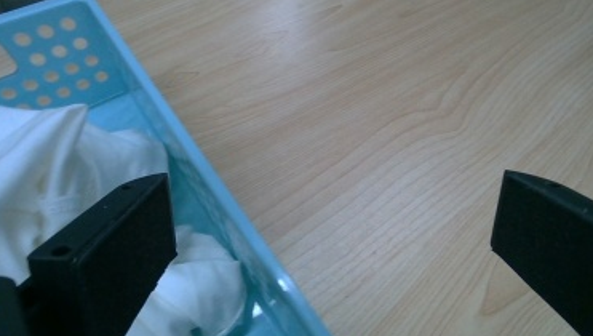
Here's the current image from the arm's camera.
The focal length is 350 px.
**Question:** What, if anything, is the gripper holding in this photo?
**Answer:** The gripper does not appear to be holding anything between its jaws.

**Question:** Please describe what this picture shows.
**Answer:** The picture shows a light blue plastic basket containing crumpled white fabric on a pale wood-grain surface, with two black gripper fingers in the foreground.

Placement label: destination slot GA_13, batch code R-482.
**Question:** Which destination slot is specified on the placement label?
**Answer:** The specified destination slot is GA_13.

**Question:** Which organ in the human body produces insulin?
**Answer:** Insulin is produced by the pancreas.

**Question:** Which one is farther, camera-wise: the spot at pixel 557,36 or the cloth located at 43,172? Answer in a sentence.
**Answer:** Given the spot at pixel 557,36 and the cloth located at 43,172, the farther one from the lens is the spot at pixel 557,36.

